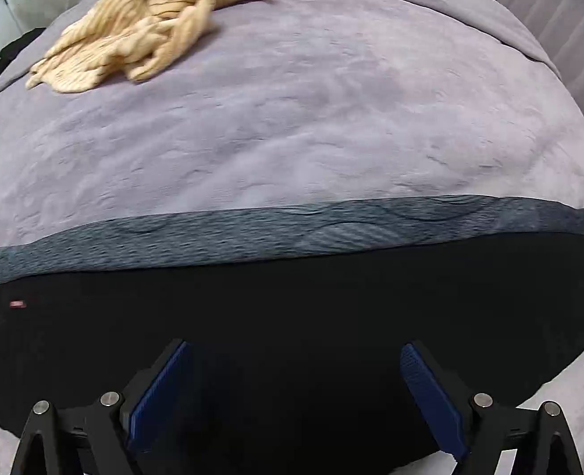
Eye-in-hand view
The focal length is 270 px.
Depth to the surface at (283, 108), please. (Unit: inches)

Approximately 9.6 in

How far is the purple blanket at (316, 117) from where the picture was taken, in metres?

Approximately 0.239 m

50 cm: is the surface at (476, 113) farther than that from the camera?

No

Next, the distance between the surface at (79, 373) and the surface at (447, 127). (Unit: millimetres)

Approximately 375 mm

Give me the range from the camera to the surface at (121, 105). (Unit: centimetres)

Approximately 24.8 cm

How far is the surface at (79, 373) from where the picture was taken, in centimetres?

Approximately 11.6 cm

